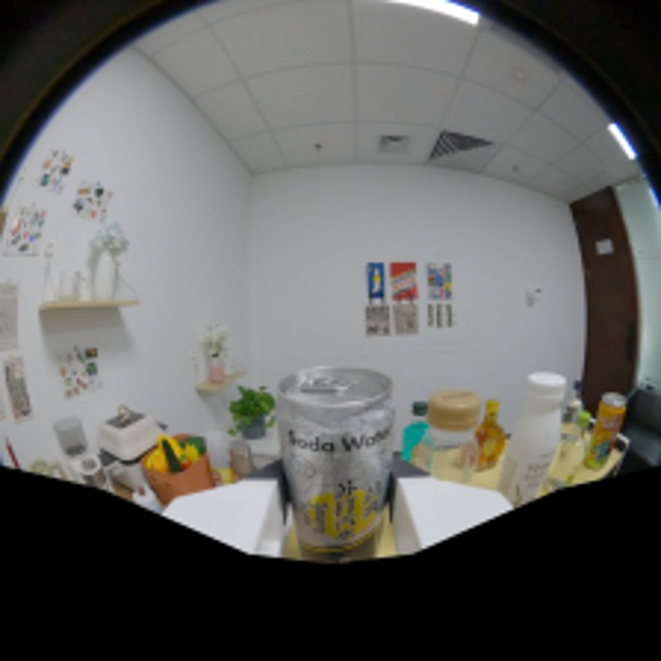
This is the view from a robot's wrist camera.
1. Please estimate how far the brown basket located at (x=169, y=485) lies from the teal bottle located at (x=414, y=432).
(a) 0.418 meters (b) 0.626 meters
(b) 0.626 meters
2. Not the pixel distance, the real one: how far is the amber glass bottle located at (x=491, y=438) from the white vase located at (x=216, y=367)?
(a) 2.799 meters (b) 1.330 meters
(b) 1.330 meters
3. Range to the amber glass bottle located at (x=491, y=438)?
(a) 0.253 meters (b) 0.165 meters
(a) 0.253 meters
